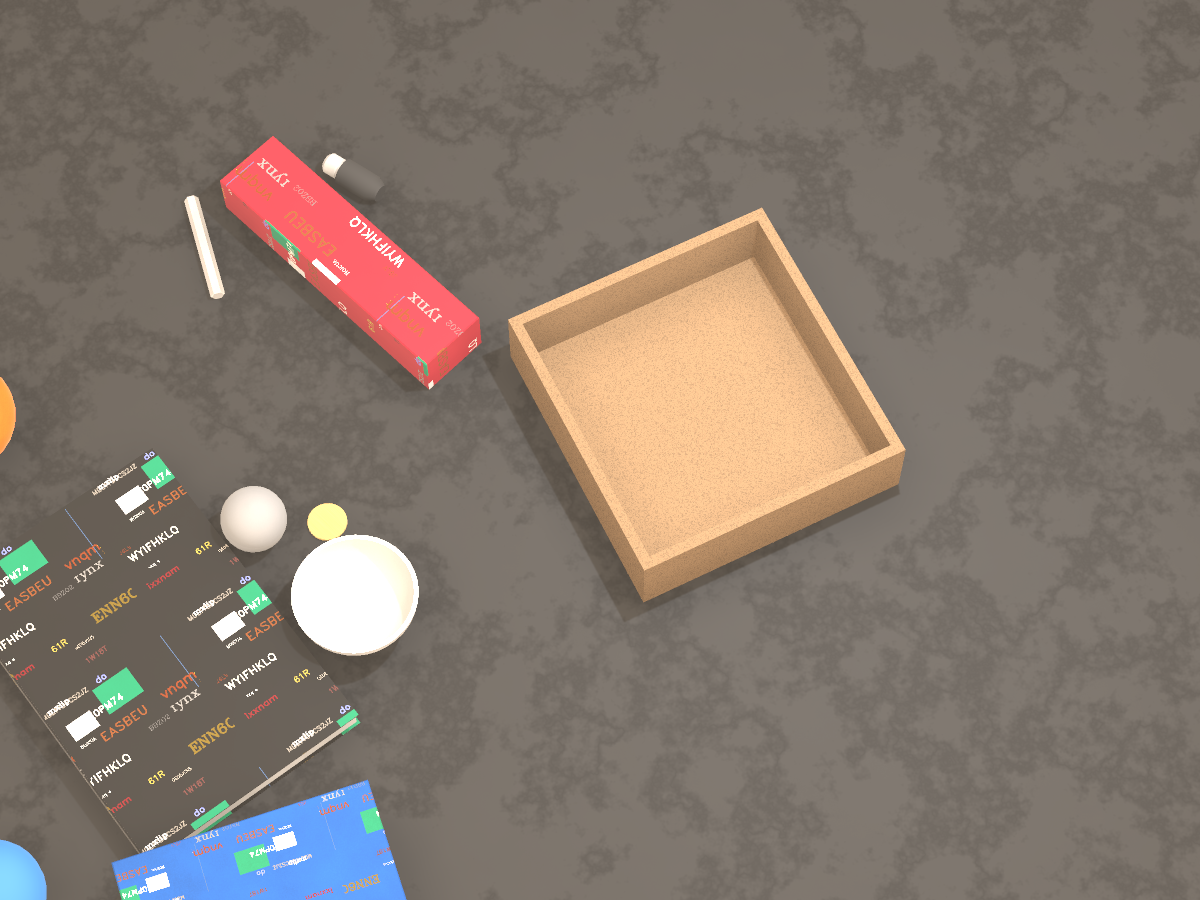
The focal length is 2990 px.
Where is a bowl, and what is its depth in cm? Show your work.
Position in the image: (355, 594)
Edge pixels: (311, 639), (399, 550)
Span in pixels = sqrt((399 - 311)^2 + (639 - 550)^2) = 125 px
Physical span ≈ 7.9 cm
Depth = focal length * physical span / span in pixels = 2990 * 7.9 / 125 = 189.0 cm
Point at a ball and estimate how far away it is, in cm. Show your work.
Position in the image: (253, 519)
Edge pixels: (220, 519), (286, 519)
Span in pixels = 286 - 220 = 66 px
Physical span ≈ 4.2 cm
Depth = focal length * physical span / span in pixels = 2990 * 4.2 / 66 = 190.3 cm
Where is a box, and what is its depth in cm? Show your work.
Position in the image: (351, 262)
Edge pixels: (241, 162), (461, 360)
Span in pixels = sqrt((461 - 241)^2 + (360 - 162)^2) = 296 px
Physical span ≈ 20.5 cm
Depth = focal length * physical span / span in pixels = 2990 * 20.5 / 296 = 207.1 cm
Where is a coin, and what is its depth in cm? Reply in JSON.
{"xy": [327, 521], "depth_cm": 195.0}
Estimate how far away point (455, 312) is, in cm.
197.4
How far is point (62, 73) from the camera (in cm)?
209.6
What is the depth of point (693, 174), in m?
2.06
